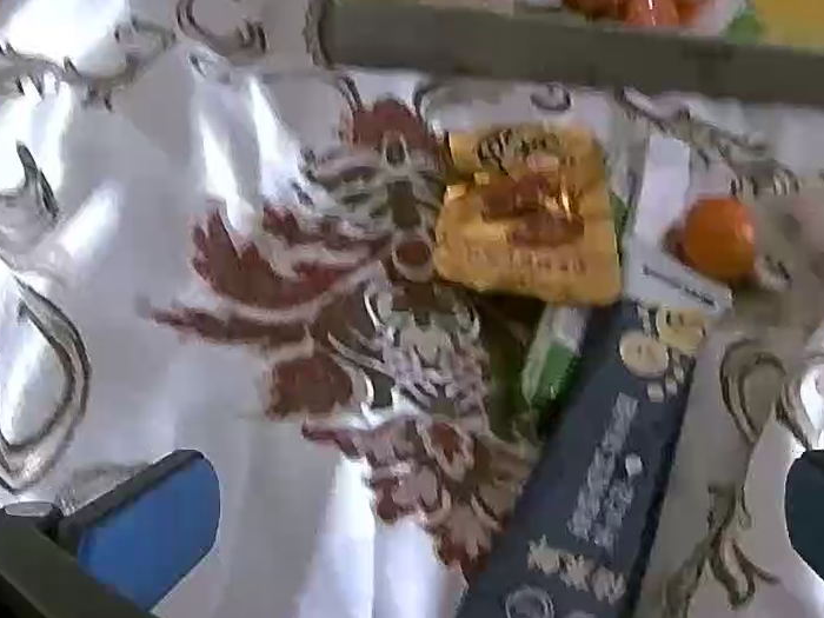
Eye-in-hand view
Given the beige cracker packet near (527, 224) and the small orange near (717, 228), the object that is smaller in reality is the small orange.
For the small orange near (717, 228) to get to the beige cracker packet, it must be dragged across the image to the left.
